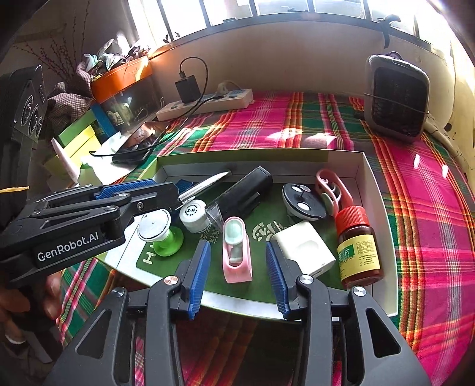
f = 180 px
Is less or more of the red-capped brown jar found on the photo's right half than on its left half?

More

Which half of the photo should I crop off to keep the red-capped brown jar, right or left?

Left

